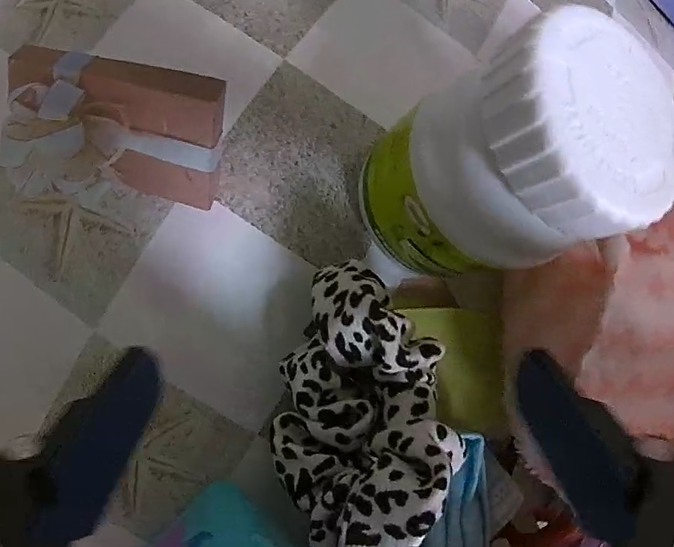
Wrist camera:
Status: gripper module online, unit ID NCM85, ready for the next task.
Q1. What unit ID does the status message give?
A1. The unit ID is NCM85.

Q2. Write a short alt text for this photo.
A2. A robot gripper's view of a spotted scrunchie and a white-lidded container on a surface with a checkered pattern.

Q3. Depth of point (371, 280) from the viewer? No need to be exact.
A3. about 13 centimeters

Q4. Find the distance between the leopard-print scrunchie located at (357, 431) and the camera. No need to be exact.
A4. about 12 centimeters

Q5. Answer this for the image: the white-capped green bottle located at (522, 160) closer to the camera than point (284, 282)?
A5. yes

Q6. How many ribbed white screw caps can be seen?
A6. There is one ribbed white screw cap.

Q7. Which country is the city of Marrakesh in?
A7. Morocco

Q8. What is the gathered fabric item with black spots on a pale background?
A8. It looks like a hair scrunchie.

